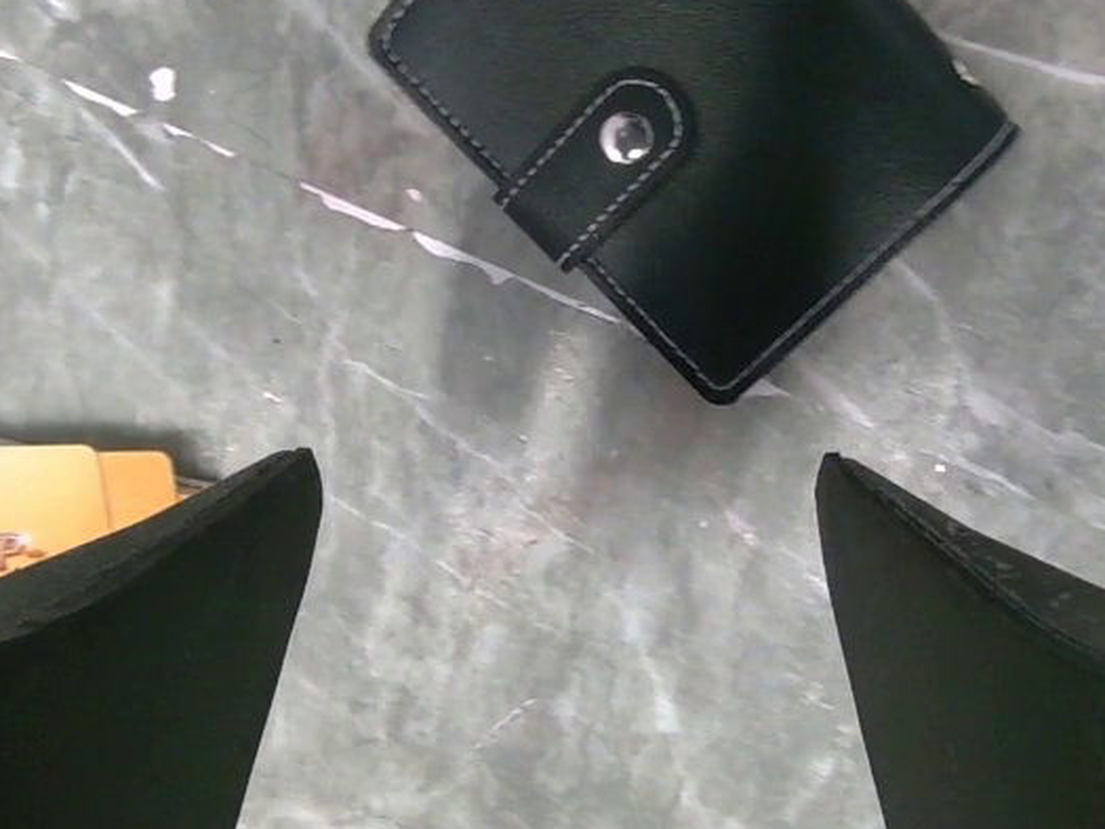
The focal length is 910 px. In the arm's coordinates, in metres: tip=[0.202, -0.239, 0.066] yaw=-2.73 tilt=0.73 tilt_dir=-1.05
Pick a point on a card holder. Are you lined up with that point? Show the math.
Card holder: at (725, 123)
Going straight down, the gripper lands at: (600, 403)
Gap right in the picture: about 0.026 m
Gap up in the picture: about 0.059 m
Picture right, in the arm's axes = (cos(yaw), sin(yaw)) = (cos(-2.73), sin(-2.73)) = (-0.916, -0.400)
Picture up, in the arm's axes = (-sin(yaw), cos(yaw)) = (0.400, -0.916)
Move = gap right * picture right + gap up * picture up = 0.026 * (-0.916, -0.400) + 0.059 * (0.400, -0.916) = (0.000, -0.064) m
Target = tip + move = (0.202, -0.239) + (0.000, -0.064) = (0.202, -0.303) m
Length of the move = sqrt(0.000^2 + (-0.064)^2) = 0.064 m
Lined up (within 0.02 m)? 0.064 >= 0.02, so no
